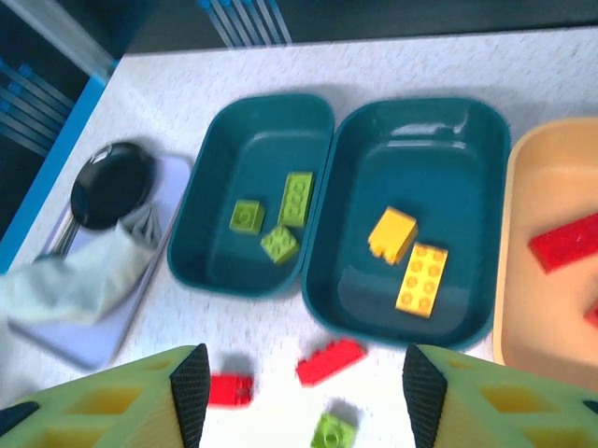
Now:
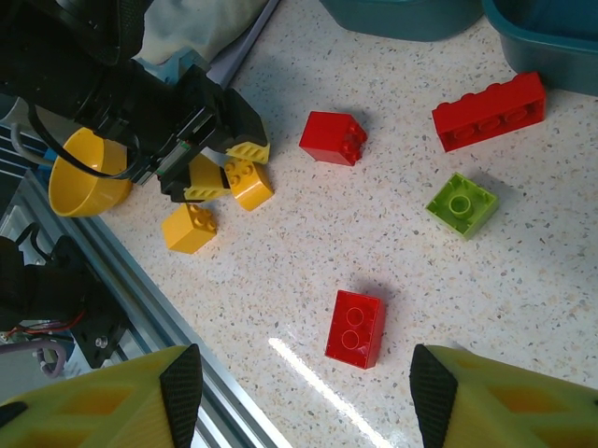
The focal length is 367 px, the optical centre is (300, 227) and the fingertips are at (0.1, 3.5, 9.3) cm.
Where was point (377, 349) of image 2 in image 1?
out of view
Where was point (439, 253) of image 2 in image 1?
out of view
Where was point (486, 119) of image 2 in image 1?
[331, 371]
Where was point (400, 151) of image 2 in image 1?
[280, 390]
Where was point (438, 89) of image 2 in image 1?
[296, 336]
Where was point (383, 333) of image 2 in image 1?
out of view
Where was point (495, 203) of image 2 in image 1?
[353, 434]
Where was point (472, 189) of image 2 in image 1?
[336, 426]
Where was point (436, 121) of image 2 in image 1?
[300, 374]
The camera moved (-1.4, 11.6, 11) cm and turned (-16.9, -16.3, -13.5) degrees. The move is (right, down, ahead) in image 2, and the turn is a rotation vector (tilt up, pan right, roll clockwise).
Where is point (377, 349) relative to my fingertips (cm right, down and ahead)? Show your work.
Same point in image 1: out of view, so can't triangulate
Depth ≈ 25.4 cm
Right of the camera = (x - centre x) × depth / focal length = (377 - 300) × 25.4 / 367 = 5.3 cm
Down from the camera = (y - centre y) × depth / focal length = (349 - 227) × 25.4 / 367 = 8.4 cm
Offset = (right, down, depth) - fingertips = (5.3, 8.4, 25.4) - (0.1, 3.5, 9.3) = (5.2, 4.9, 16.1) cm
Between the fingers? no
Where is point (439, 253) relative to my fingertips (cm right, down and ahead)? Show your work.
Same point in image 1: out of view, so can't triangulate
Depth ≈ 25.6 cm
Right of the camera = (x - centre x) × depth / focal length = (439 - 300) × 25.6 / 367 = 9.7 cm
Down from the camera = (y - centre y) × depth / focal length = (253 - 227) × 25.6 / 367 = 1.8 cm
Offset = (right, down, depth) - fingertips = (9.7, 1.8, 25.6) - (0.1, 3.5, 9.3) = (9.6, -1.7, 16.3) cm
Between the fingers? no
